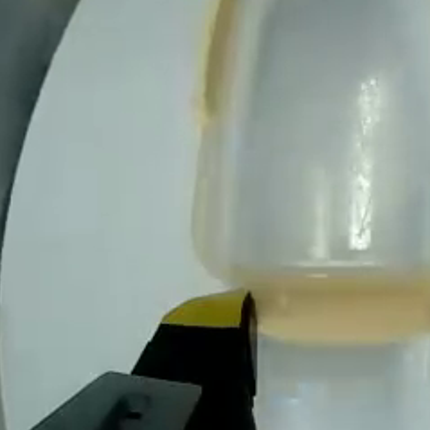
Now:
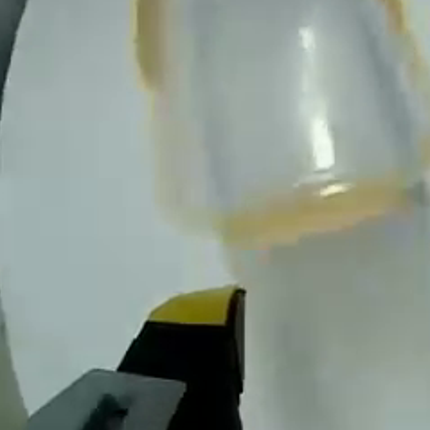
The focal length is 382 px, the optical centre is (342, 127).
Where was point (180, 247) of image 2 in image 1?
hidden
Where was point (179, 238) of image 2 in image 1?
hidden
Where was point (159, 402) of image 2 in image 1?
on the gripper
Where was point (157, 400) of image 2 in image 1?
on the gripper
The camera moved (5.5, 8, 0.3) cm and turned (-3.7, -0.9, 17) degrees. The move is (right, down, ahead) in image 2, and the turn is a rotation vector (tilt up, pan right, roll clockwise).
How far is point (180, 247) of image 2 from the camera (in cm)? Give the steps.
Match in image 1: hidden, so can't triangulate
Estimated depth ≈ 18.9 cm
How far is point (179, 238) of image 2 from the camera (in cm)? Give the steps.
Match in image 1: hidden, so can't triangulate
Estimated depth ≈ 19.1 cm
